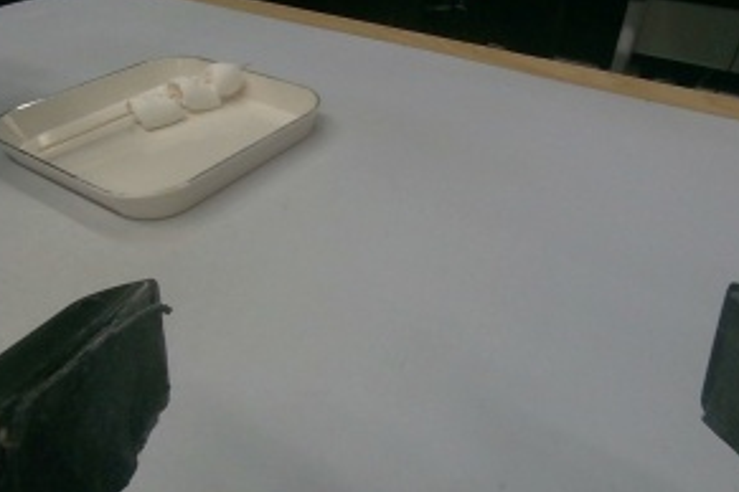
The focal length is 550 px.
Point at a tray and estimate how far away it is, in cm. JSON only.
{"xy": [146, 201], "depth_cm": 26.0}
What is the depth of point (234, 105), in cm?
37.1
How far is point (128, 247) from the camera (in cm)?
25.7
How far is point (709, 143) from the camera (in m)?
0.336
